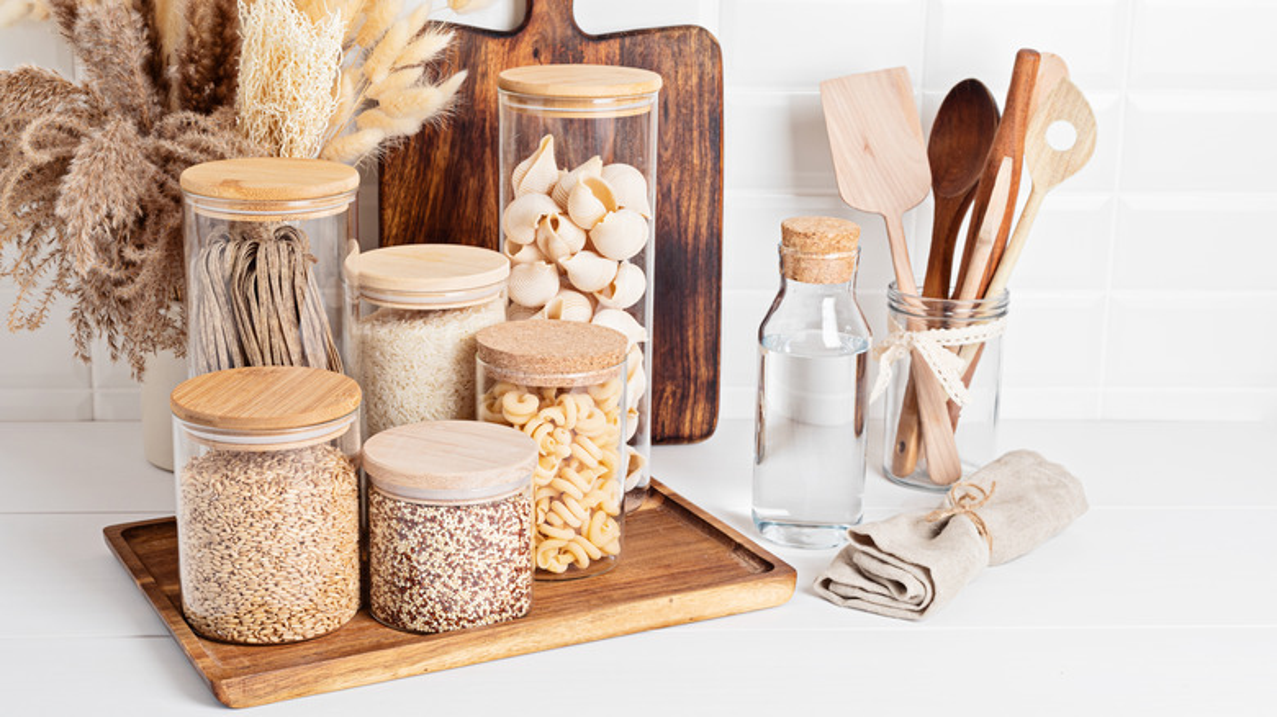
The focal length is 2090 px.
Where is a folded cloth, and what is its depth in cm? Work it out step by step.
Location: (953, 539)
Endpoints: (825, 598), (1074, 480)
Size in the image = sqrt((1074 - 825)^2 + (598 - 480)^2) = 276 px
Actual size ≈ 16.2 cm
Depth = focal length * actual size / size in the image = 2090 * 16.2 / 276 = 122.7 cm
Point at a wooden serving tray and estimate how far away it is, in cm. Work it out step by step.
Location: (560, 613)
Endpoints: (177, 642), (791, 573)
Size in the image = sqrt((791 - 177)^2 + (642 - 573)^2) = 618 px
Actual size ≈ 35.0 cm
Depth = focal length * actual size / size in the image = 2090 * 35.0 / 618 = 118.4 cm
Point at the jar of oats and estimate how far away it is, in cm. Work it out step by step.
Location: (266, 501)
Endpoints: (266, 367), (269, 642)
Size in the image = sqrt((269 - 266)^2 + (642 - 367)^2) = 275 px
Actual size ≈ 14.7 cm
Depth = focal length * actual size / size in the image = 2090 * 14.7 / 275 = 111.7 cm
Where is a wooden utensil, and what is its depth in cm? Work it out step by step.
Location: (889, 192)
Endpoints: (863, 74), (948, 477)
Size in the image = sqrt((948 - 863)^2 + (477 - 74)^2) = 412 px
Actual size ≈ 28.0 cm
Depth = focal length * actual size / size in the image = 2090 * 28.0 / 412 = 142.0 cm
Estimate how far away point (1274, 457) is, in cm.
147.5
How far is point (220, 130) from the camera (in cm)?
122.6
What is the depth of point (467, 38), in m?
1.390
